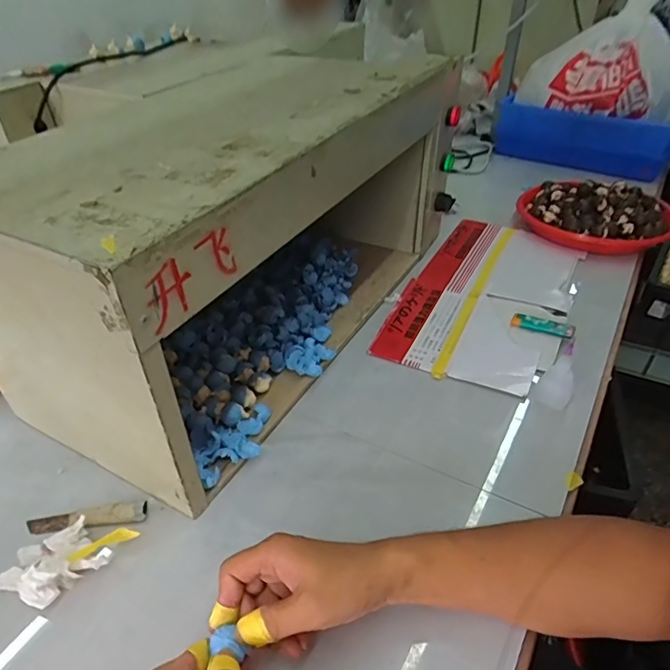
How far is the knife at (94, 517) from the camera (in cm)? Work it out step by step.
Edges: (26, 525), (147, 510)
True span across the line of sight ≈ 12.3 cm
Span in the image = √((147 - 26)² + (525 - 510)²) = 122 px
Focal length ≈ 510 px
Depth = focal length × true span / span in the image = 510 × 12.3 / 122 = 51.4 cm
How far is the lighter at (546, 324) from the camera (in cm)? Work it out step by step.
Edges: (511, 319), (574, 333)
True span across the line of sight ≈ 8.8 cm
Span in the image = √((574 - 511)² + (333 - 319)²) = 65 px
Depth = focal length × true span / span in the image = 510 × 8.8 / 65 = 69.0 cm
